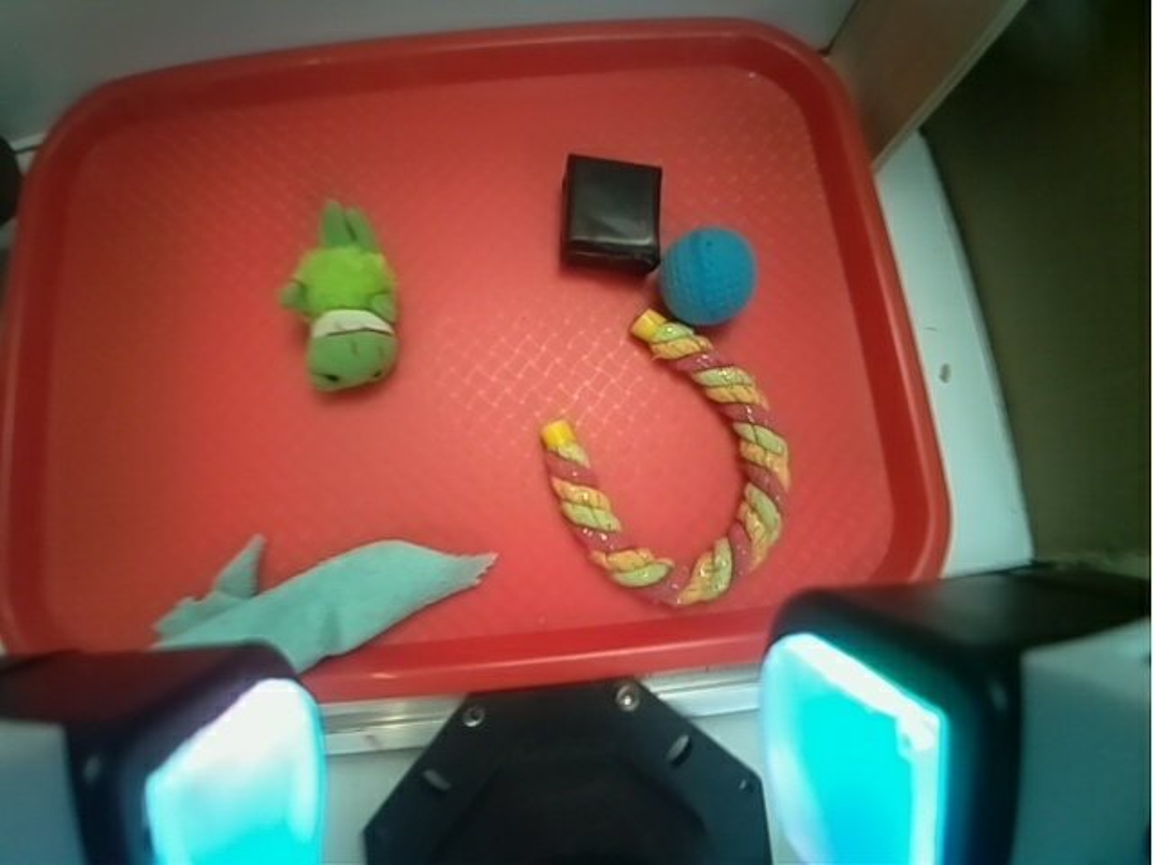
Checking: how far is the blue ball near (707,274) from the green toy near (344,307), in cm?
Around 14.9 cm.
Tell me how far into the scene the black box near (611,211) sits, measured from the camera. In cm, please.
Its depth is about 25.7 cm.
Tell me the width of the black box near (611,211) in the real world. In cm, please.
4.3 cm wide.
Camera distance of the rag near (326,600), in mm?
Close to 233 mm.
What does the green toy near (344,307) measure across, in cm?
My estimate is 4.3 cm.
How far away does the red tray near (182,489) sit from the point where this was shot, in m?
About 0.252 m.
